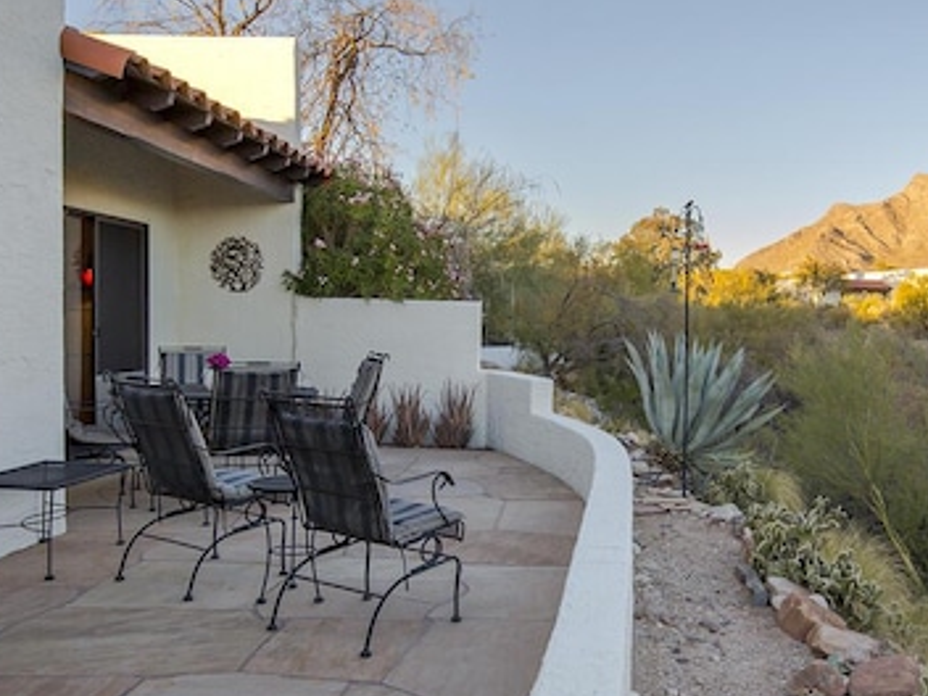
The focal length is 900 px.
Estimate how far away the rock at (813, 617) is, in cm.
452.9
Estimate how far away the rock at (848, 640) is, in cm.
420.7
